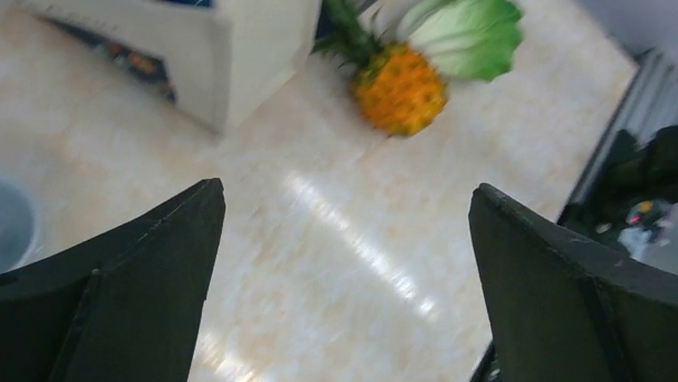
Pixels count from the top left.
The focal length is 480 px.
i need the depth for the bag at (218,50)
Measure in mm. ~327 mm
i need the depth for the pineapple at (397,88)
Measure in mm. ~516 mm
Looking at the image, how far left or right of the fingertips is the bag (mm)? left by 85 mm
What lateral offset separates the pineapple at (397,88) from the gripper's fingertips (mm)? right by 59 mm
